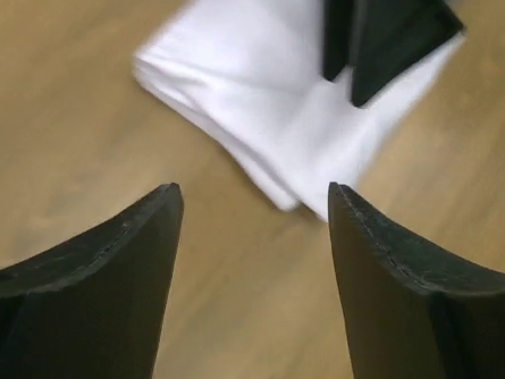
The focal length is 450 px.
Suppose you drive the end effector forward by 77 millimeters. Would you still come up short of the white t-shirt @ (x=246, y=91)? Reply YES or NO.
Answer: YES
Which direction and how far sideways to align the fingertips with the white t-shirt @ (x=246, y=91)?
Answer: Left: 12 millimeters
